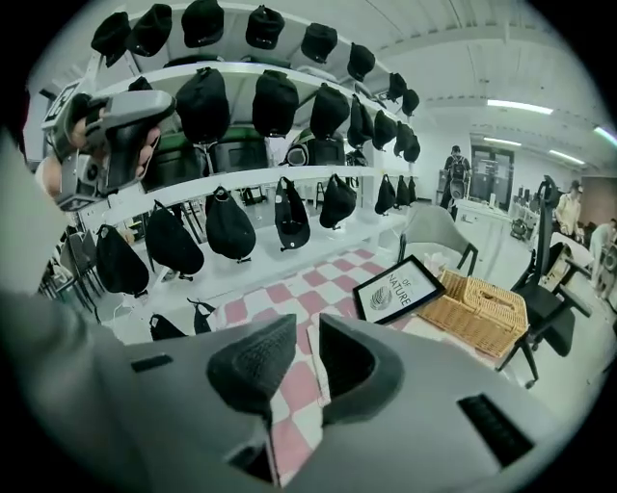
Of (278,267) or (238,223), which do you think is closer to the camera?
(238,223)

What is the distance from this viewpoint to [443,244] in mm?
788

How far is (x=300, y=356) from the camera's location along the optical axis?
0.267 metres

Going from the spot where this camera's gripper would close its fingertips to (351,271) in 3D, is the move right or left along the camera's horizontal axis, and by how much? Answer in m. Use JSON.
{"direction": "right", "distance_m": 0.168}

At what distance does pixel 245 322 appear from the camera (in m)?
0.351

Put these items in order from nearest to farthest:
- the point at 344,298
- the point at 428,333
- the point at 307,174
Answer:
the point at 428,333, the point at 344,298, the point at 307,174

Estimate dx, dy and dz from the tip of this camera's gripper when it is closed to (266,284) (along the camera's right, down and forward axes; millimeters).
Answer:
(-141, 92, 385)

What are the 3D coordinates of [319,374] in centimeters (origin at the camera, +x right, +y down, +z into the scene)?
(2.2, 25.6, 22.7)

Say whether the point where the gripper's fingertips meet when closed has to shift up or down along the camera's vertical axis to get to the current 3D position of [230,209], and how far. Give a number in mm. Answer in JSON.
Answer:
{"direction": "up", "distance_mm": 149}

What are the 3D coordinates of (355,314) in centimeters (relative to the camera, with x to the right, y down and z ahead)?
(12.4, 18.9, 35.4)

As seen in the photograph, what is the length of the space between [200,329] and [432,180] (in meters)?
4.749

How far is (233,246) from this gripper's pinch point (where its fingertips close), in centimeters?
35.4

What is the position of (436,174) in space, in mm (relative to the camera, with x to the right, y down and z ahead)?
(3238, -1751, 2764)

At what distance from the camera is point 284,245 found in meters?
0.559

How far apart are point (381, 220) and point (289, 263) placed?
895 mm

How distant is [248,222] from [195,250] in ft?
0.611

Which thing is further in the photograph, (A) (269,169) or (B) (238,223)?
(A) (269,169)

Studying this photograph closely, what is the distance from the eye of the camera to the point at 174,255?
321 millimetres

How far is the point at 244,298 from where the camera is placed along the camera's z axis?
0.432 meters

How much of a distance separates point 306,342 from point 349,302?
0.546 feet

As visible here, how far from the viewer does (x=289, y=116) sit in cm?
39.6

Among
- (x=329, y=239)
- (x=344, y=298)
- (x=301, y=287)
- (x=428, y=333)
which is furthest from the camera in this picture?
(x=329, y=239)

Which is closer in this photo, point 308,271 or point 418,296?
point 418,296

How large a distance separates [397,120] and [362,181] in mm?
792

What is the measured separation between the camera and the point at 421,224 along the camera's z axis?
850mm

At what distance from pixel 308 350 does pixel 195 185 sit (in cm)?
53.7

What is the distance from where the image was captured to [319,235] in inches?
34.62
